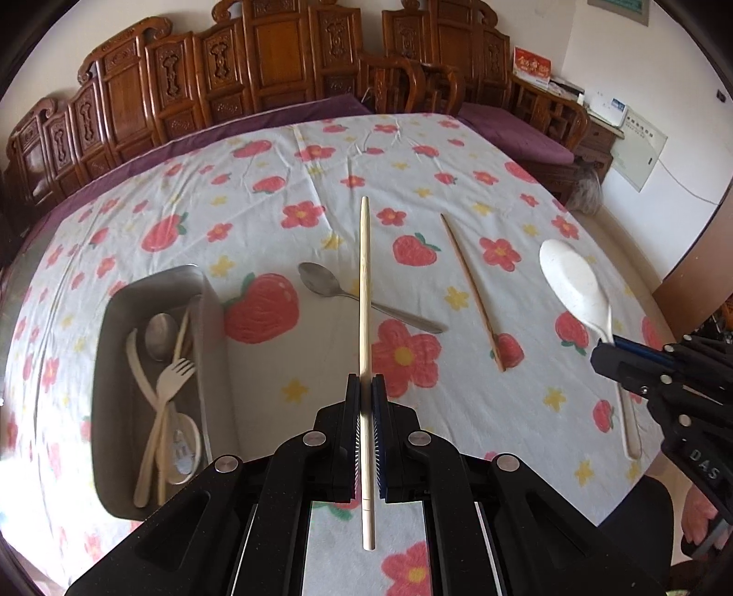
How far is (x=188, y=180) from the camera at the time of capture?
40.5cm

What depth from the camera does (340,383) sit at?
0.706 ft

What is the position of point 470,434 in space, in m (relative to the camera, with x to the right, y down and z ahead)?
(0.081, 0.106, 0.192)

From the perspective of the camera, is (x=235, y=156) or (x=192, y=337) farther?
(x=235, y=156)

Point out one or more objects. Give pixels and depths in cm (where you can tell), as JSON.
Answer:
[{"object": "metal spoon", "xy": [328, 285], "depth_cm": 26.9}, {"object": "grey metal tray", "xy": [113, 367]}, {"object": "darker chopstick", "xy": [474, 289], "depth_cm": 27.2}, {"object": "white fork", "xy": [169, 376], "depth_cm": 18.4}, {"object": "pale wooden chopstick", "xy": [366, 294], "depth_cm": 14.0}]

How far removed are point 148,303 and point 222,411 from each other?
0.150 meters

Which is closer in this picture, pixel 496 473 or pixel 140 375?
pixel 496 473

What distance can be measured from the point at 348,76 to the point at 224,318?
118.8cm

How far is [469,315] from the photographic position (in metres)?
0.256

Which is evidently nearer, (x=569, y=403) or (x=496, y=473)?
(x=496, y=473)

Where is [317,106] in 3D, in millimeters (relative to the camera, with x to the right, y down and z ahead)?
(-187, -749, 911)

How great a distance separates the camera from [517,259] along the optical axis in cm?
30.4

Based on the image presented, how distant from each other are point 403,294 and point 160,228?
0.360 meters

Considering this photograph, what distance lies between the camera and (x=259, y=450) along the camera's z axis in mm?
180

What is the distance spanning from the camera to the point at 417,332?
24.4cm

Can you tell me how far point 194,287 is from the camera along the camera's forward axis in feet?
0.769

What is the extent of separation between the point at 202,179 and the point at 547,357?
55.5 cm

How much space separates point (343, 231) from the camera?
31.6 centimetres
